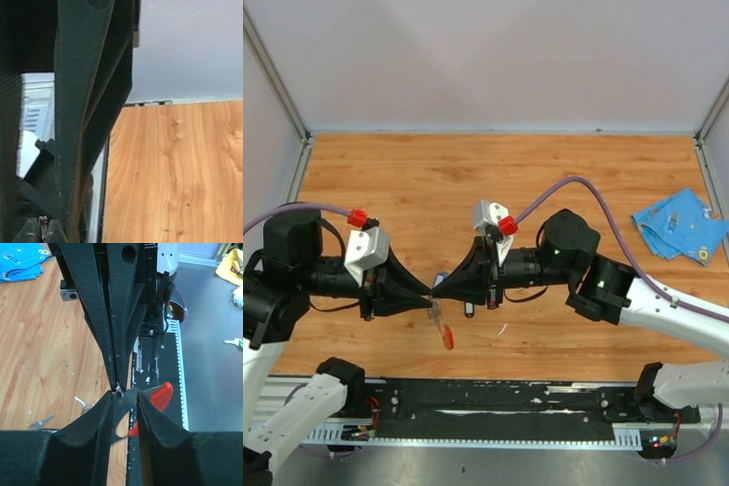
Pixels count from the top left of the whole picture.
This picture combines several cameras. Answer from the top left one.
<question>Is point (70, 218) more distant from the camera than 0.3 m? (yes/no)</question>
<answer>no</answer>
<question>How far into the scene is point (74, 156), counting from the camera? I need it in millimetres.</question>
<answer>around 145 mm</answer>
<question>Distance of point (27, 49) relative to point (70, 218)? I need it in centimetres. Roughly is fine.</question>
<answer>around 6 cm</answer>
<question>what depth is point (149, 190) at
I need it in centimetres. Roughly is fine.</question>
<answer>around 59 cm</answer>
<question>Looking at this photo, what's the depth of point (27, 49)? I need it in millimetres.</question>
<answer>around 154 mm</answer>
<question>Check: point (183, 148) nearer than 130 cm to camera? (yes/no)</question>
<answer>yes</answer>
